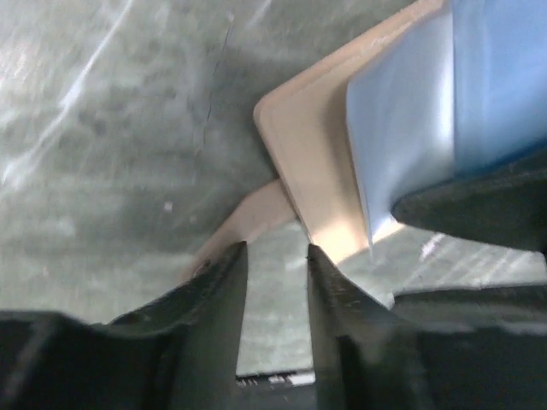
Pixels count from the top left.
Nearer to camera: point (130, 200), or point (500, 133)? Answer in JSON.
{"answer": "point (130, 200)"}
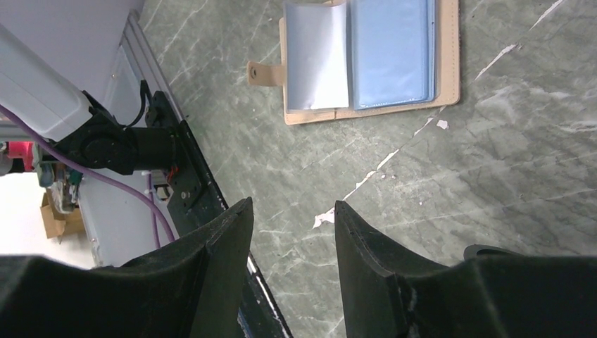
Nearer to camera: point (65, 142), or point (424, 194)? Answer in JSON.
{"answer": "point (424, 194)"}
